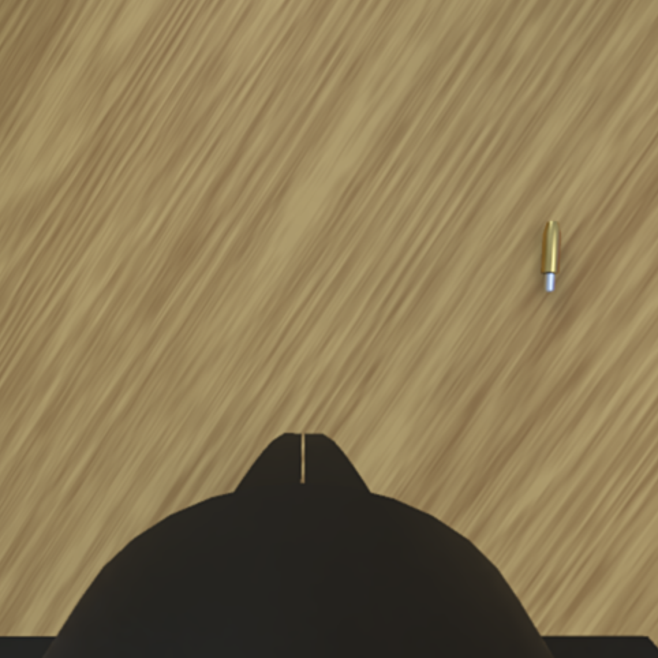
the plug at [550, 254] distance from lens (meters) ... 0.238
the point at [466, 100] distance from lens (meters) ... 0.253
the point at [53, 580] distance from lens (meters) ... 0.282
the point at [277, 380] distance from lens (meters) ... 0.265
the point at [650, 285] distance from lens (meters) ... 0.240
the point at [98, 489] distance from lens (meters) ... 0.279
